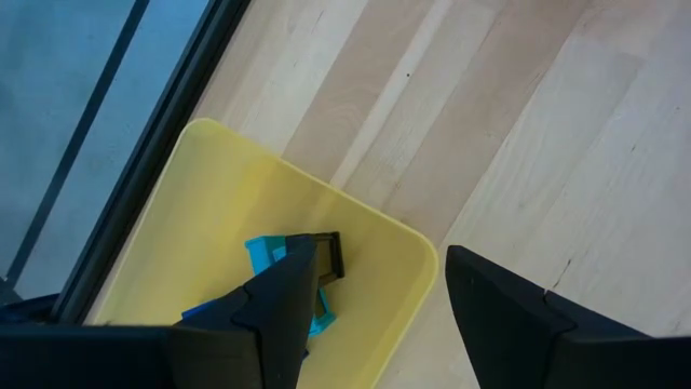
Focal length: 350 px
If I wanted my jaws lined up with the yellow tray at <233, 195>, how far would I slide sideways?
Options: 4.2 inches to the left | 4.2 inches to the right
4.2 inches to the left

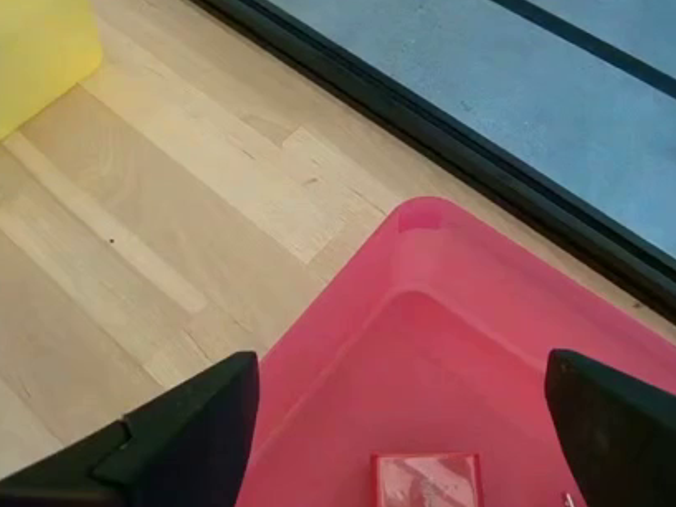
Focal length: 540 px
If I wanted my jaws lined up with the yellow tray at <19, 52>, how far would I slide sideways?
Options: 7.7 inches to the left | 7.7 inches to the right
7.7 inches to the left

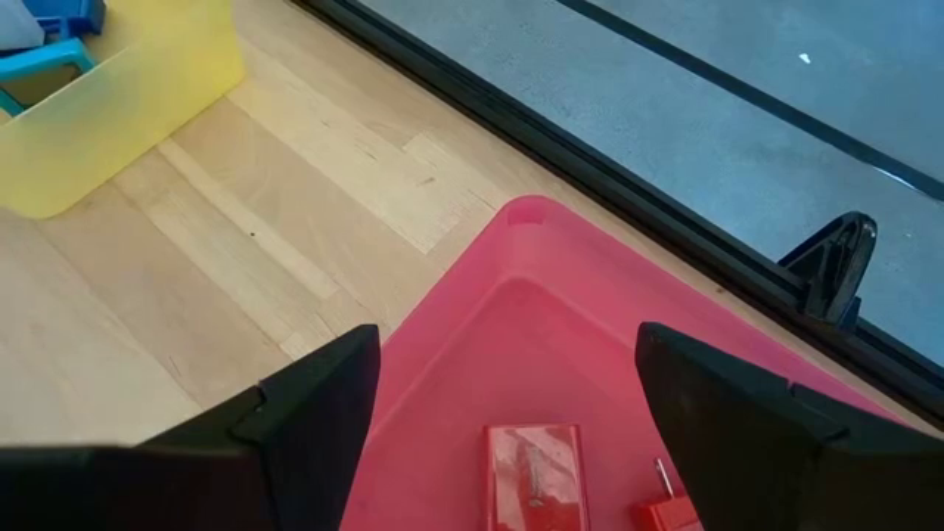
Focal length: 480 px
If I wanted my jaws lined up with the yellow tray at <165, 50>, how far would I slide sideways?
Options: 7.6 inches to the right | 7.6 inches to the left
7.6 inches to the left

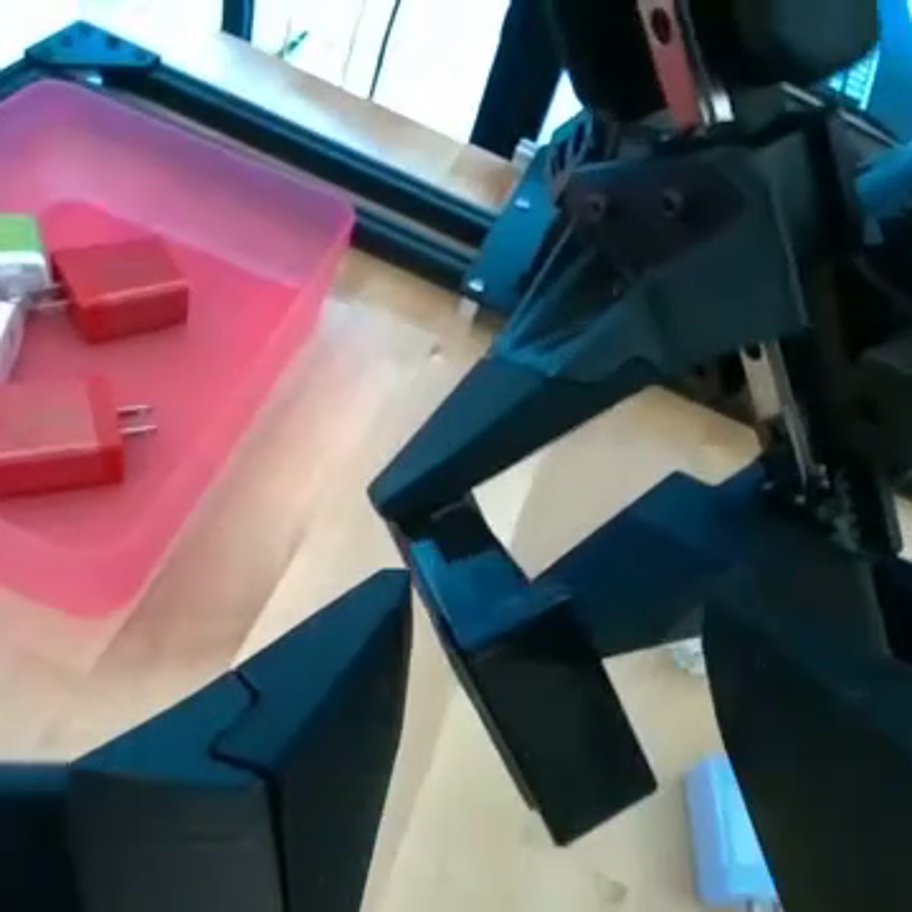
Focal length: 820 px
If I wanted my jaws lined up with the red plug adapter at <51, 431>, how far would I slide sideways?
Options: 7.7 inches to the right | 7.7 inches to the left
7.7 inches to the left

